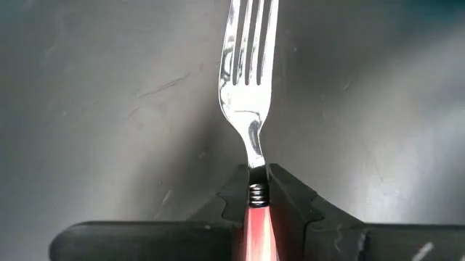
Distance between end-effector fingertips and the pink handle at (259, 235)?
About 27 mm from the pink handle at (259, 235).

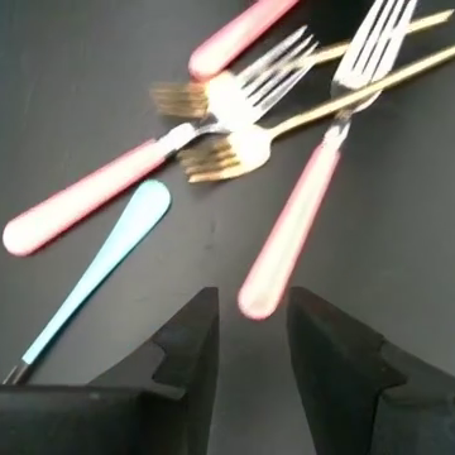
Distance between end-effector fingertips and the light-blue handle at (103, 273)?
About 119 mm from the light-blue handle at (103, 273).

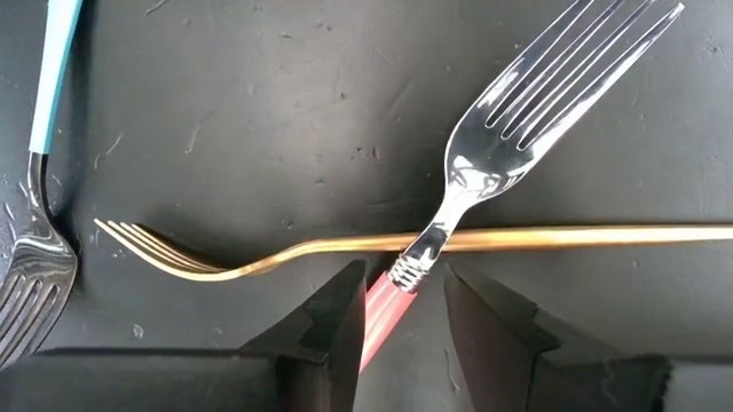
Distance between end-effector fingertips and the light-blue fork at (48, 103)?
About 127 mm from the light-blue fork at (48, 103).

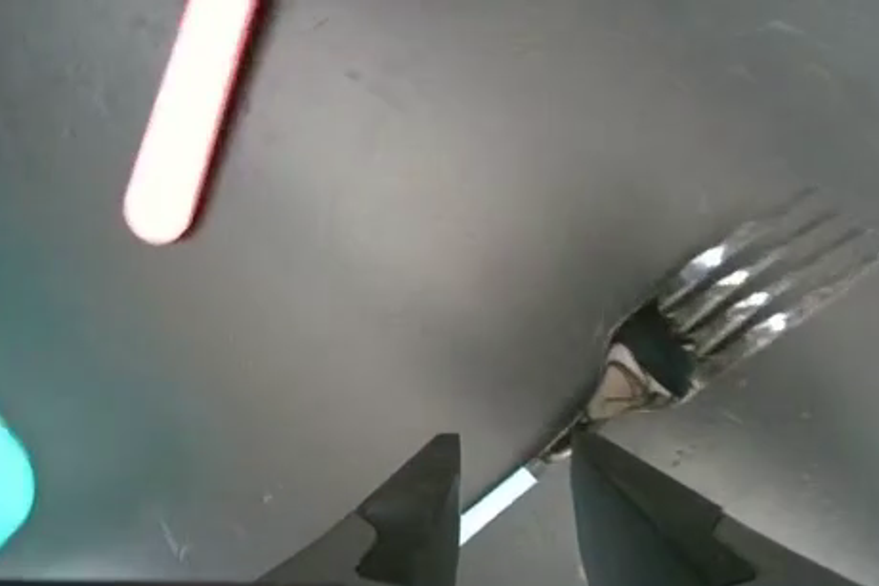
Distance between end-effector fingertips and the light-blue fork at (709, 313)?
About 75 mm from the light-blue fork at (709, 313).

